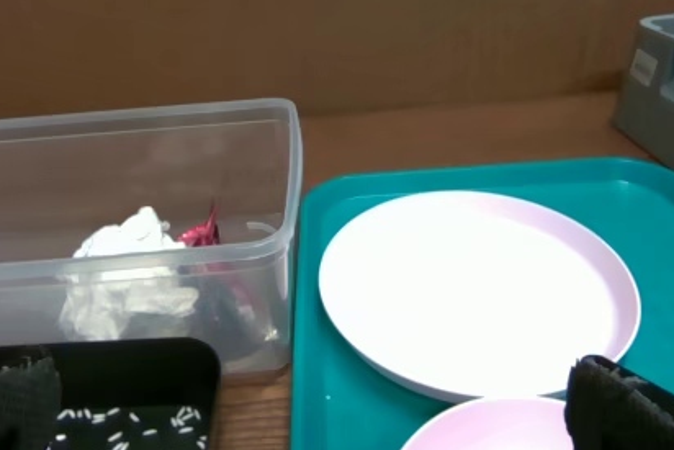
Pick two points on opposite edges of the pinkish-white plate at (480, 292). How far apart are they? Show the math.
Physical span ≈ 18.2 cm
Edge pixels: (324, 305), (634, 283)
Apparent span = √((634 - 324)² + (305 - 283)²) = 311 px
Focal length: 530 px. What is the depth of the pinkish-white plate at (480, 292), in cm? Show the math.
Depth = focal length · physical span / apparent span = 530 · 18.2 / 311 = 31.0 cm
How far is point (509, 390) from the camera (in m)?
0.271
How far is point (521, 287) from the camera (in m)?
0.337
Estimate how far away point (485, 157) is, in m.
0.503
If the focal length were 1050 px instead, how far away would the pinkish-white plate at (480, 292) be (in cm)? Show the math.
Depth = focal length · physical span / apparent span = 1050 · 18.2 / 311 = 61.4 cm
